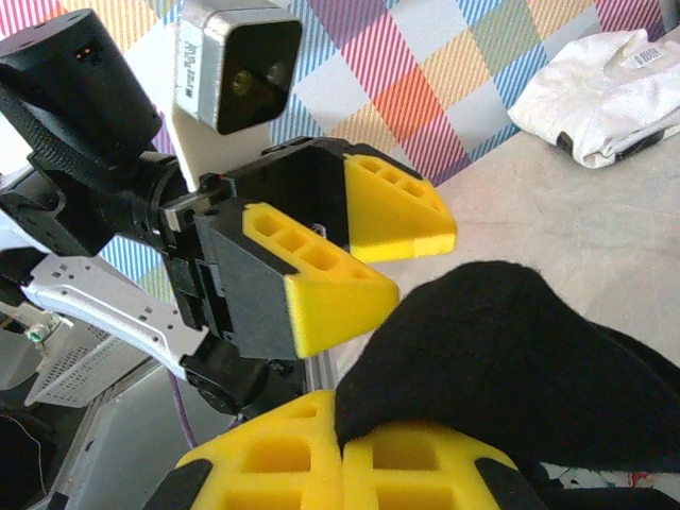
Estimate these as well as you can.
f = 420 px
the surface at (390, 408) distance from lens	6.9 cm
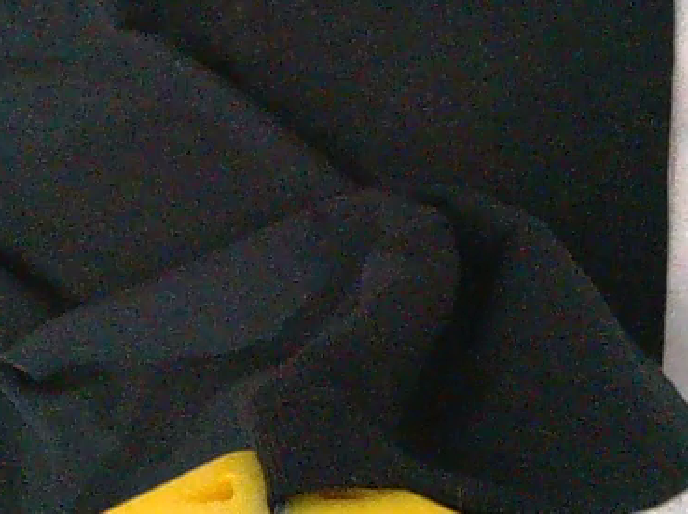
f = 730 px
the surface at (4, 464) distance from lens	40.3 cm
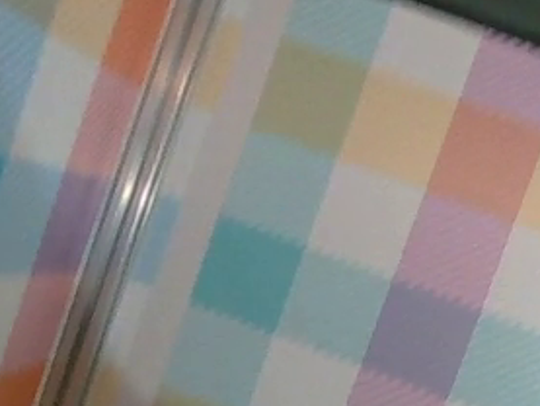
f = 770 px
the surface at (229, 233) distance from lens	73.2 cm
